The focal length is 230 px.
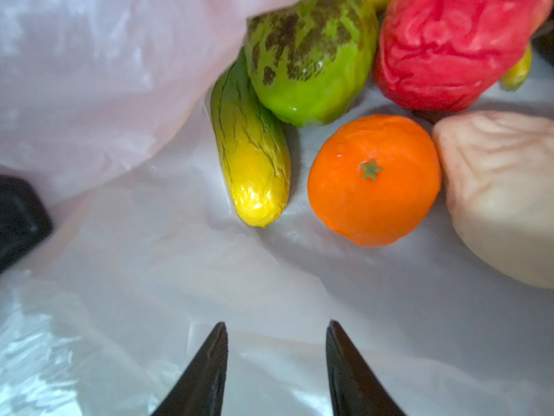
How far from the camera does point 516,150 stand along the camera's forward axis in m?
0.100

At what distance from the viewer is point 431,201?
0.119 metres

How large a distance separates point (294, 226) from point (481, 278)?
0.119 meters

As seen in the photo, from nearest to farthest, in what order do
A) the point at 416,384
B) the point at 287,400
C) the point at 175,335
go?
the point at 416,384, the point at 287,400, the point at 175,335

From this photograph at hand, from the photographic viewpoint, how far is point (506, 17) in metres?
0.097

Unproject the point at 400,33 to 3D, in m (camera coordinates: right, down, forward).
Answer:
(0.059, -0.078, 0.110)

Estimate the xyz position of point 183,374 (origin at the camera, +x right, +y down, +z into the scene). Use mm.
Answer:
(-27, 45, 68)

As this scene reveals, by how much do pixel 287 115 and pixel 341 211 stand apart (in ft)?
0.202

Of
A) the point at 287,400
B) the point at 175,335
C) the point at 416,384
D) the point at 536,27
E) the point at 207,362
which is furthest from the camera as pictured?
the point at 175,335

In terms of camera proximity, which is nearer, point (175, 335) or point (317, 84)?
point (317, 84)

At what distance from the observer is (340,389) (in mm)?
80

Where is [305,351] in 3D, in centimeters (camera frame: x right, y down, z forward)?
(2.1, 9.9, 17.6)

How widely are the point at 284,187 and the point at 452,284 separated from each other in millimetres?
119

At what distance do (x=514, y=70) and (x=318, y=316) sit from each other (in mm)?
183

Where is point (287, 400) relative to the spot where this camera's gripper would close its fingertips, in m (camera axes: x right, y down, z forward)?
(0.010, 0.087, 0.083)

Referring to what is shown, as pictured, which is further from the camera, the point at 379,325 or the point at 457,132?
the point at 379,325

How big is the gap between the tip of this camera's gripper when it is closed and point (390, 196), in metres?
0.081

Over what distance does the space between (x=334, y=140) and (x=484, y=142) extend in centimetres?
6.8

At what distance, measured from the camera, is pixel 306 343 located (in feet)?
0.577

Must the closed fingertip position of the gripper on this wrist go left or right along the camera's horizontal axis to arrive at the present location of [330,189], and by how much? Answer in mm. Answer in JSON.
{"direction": "right", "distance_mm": 31}

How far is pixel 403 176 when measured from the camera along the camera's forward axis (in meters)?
0.113

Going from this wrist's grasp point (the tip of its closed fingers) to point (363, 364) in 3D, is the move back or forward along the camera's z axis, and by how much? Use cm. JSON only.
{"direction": "back", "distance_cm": 2.4}

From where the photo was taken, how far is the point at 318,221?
17.6 centimetres

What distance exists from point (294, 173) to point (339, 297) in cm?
9.2

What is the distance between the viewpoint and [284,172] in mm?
149

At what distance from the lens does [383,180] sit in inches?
4.52
